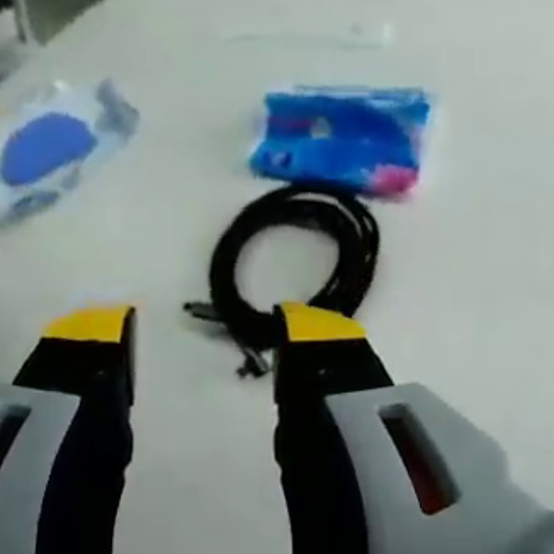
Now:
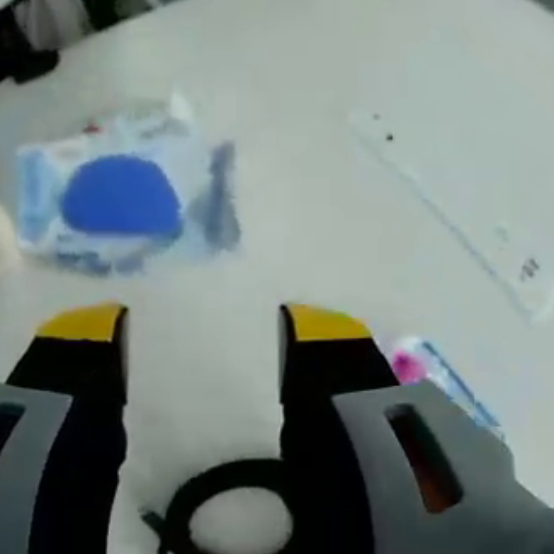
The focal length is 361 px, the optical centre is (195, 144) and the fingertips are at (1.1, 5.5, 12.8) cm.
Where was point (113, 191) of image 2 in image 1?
[37, 141]
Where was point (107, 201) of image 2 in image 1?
[36, 150]
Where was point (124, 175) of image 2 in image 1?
[41, 128]
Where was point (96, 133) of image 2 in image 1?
[10, 115]
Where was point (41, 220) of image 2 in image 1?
out of view
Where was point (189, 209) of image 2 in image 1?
[95, 125]
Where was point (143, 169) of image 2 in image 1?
[54, 118]
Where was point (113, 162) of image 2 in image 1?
[31, 125]
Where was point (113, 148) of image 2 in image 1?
[27, 118]
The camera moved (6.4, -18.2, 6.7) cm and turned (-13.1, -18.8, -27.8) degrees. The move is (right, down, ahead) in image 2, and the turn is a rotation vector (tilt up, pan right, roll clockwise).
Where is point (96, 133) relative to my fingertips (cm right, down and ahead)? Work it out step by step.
Match in image 1: (10, 115)
Lens distortion: too large to triangulate
Depth ≈ 34.2 cm
Right of the camera ≈ -9.7 cm
Down from the camera ≈ -1.1 cm
From the fingertips = (right, down, depth) − fingertips = (-9.7, -1.1, 34.2) − (1.1, 5.5, 12.8) = (-10.8, -6.6, 21.4) cm
Would closing now pinch that exact spot? no
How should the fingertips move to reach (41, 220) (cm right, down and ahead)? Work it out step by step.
Match in image 1: out of view, so can't triangulate
Depth ≈ 31.5 cm
Right of the camera ≈ -14.6 cm
Down from the camera ≈ 7.2 cm
From the fingertips = (right, down, depth) − fingertips = (-14.6, 7.2, 31.5) − (1.1, 5.5, 12.8) = (-15.7, 1.7, 18.7) cm
Would closing now pinch that exact spot? no
